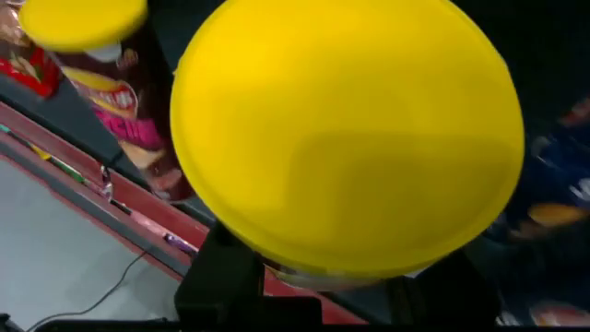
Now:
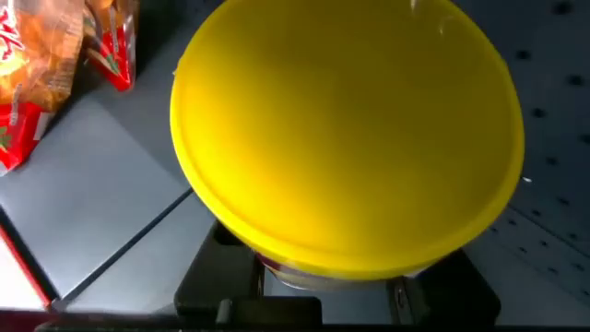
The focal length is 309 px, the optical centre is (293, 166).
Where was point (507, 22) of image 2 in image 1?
out of view
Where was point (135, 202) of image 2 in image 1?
hidden
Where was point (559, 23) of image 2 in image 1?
out of view
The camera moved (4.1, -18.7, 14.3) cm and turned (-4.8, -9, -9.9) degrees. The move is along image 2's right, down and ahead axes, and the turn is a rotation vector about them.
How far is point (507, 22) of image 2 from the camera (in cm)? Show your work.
Match in image 1: out of view, so can't triangulate
Depth by eye ≈ 16.2 cm
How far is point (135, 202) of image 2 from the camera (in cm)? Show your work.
Match in image 1: hidden, so can't triangulate
Depth by eye ≈ 30.6 cm
